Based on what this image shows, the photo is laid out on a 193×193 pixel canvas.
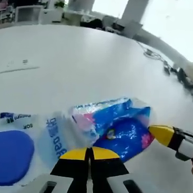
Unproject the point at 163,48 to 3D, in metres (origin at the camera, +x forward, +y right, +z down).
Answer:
(1.730, 1.308, -0.932)

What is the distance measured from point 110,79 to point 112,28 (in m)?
2.139

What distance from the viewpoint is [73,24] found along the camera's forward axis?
8.315 ft

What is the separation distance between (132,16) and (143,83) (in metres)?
2.660

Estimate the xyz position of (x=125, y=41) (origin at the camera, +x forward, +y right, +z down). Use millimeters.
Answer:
(807, 246, -446)

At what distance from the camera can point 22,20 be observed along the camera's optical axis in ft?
3.879

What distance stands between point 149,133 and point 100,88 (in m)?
0.144

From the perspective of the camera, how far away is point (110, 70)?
0.334 m

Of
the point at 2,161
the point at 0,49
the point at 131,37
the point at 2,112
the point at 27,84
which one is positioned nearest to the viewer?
the point at 2,161

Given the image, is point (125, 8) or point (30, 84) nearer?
point (30, 84)

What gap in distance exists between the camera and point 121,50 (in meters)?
0.539

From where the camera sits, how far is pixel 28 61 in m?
0.251

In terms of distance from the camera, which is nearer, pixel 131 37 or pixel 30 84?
pixel 30 84

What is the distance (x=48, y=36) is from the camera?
1.409 ft

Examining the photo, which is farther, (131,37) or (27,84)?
(131,37)

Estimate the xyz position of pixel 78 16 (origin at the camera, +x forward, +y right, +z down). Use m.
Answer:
(2.295, -0.404, -2.071)

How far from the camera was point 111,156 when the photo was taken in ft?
0.286

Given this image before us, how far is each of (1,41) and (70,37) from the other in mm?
337

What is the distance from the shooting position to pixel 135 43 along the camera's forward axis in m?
0.881

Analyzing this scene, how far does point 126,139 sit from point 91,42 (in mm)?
475

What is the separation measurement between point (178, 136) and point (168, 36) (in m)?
2.254

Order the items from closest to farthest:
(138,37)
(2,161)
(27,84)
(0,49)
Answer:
(2,161) → (27,84) → (0,49) → (138,37)

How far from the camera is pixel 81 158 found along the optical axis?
0.084 metres
